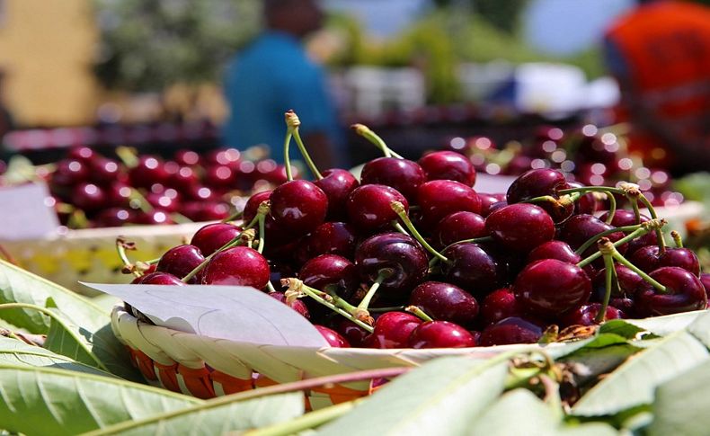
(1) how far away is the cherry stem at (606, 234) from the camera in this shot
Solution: 44.7 cm
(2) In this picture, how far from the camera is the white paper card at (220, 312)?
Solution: 40.5 cm
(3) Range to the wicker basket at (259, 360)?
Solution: 40.4 cm
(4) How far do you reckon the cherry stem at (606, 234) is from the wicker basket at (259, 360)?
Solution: 14.0 cm
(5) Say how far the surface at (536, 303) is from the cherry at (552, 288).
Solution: 0.8 cm
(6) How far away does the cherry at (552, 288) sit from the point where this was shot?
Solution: 41.0 cm
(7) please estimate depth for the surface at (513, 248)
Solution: 44.8 cm
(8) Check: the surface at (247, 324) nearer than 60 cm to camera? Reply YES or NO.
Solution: YES
